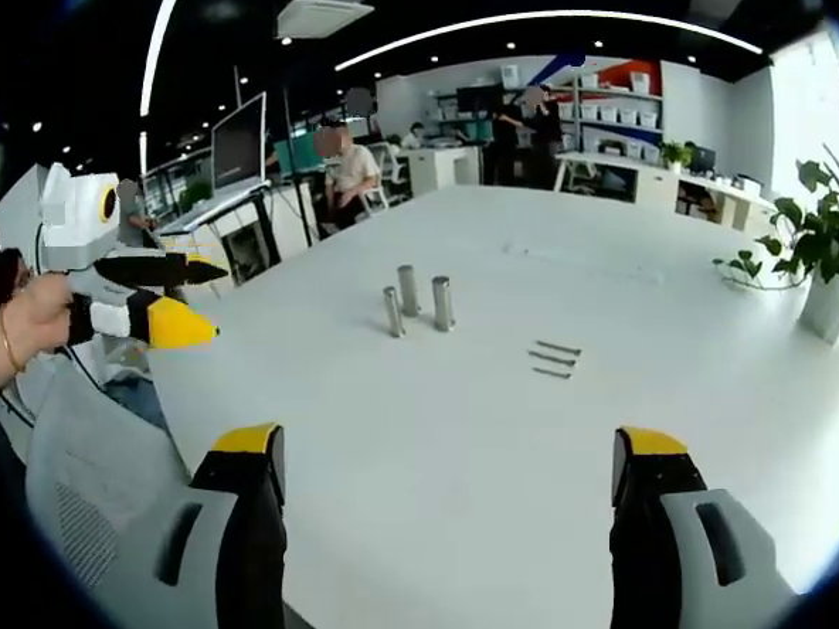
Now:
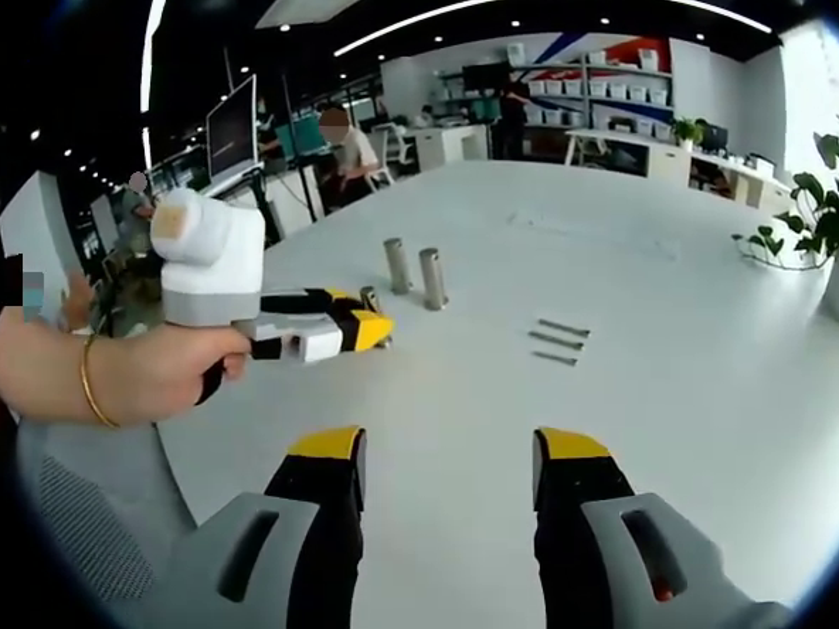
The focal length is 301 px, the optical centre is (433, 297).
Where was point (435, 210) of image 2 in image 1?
[435, 236]
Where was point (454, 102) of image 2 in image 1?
[447, 123]
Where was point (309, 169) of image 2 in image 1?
[305, 186]
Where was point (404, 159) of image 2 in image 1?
[397, 179]
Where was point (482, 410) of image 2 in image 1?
[490, 419]
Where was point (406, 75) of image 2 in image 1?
[401, 94]
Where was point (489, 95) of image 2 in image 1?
[482, 117]
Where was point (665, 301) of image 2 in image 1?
[648, 323]
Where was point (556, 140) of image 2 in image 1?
[547, 163]
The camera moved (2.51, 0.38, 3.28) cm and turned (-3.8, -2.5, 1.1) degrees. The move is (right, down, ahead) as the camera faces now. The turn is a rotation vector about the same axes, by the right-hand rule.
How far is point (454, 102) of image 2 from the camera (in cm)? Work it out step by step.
Same point in image 1: (447, 123)
Lens distortion: too large to triangulate
Estimated depth: about 480.7 cm
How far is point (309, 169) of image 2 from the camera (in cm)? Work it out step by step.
Same point in image 1: (305, 186)
Lens distortion: too large to triangulate
Estimated depth: about 197.3 cm
